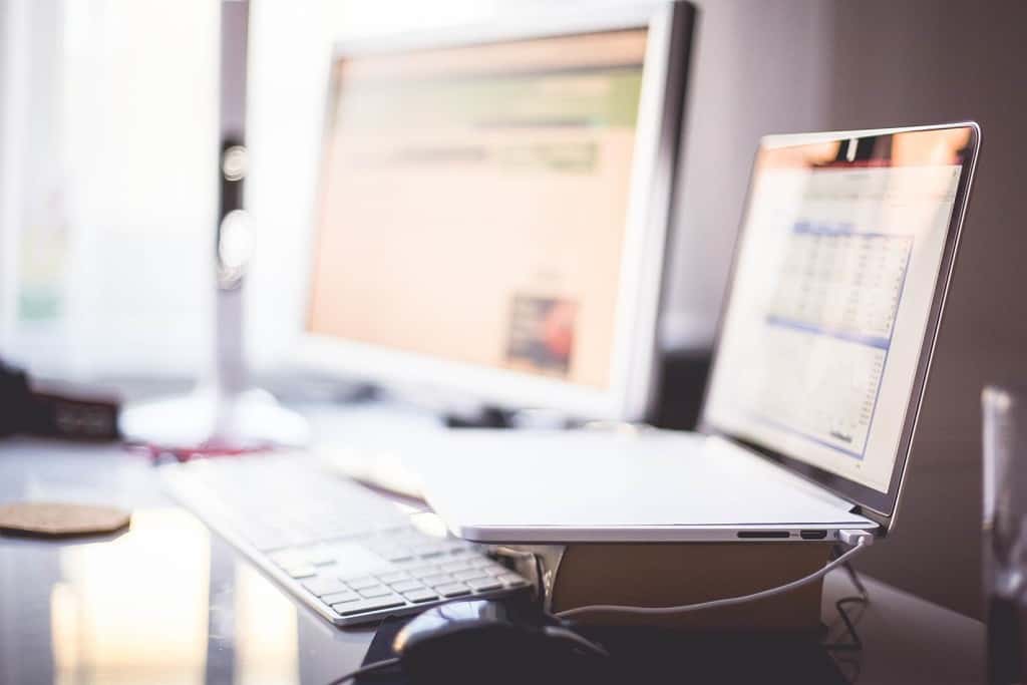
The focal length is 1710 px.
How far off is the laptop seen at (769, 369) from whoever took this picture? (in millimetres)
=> 1110
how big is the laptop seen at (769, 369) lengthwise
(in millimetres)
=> 388
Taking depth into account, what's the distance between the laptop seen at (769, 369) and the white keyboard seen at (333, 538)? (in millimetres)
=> 301
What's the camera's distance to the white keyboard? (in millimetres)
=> 1070
